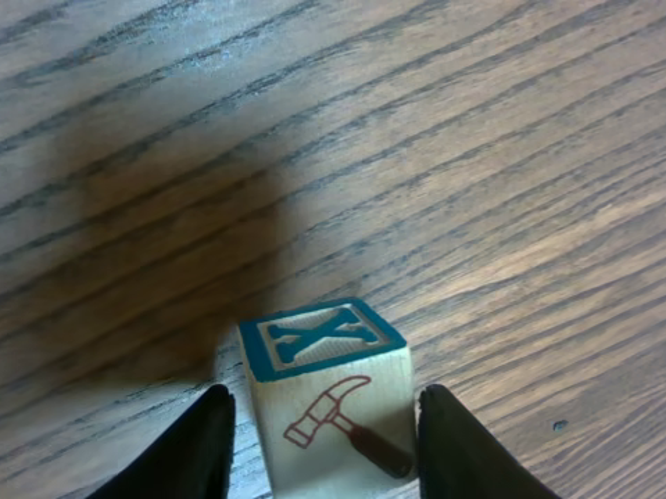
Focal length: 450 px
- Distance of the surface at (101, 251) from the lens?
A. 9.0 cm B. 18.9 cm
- A
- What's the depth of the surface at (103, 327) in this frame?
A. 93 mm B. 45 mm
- A
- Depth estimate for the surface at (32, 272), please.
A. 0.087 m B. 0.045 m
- A
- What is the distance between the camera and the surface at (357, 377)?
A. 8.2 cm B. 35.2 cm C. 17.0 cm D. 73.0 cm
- A
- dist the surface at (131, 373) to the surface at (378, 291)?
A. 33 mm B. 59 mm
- B
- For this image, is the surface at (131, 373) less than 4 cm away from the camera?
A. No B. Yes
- A
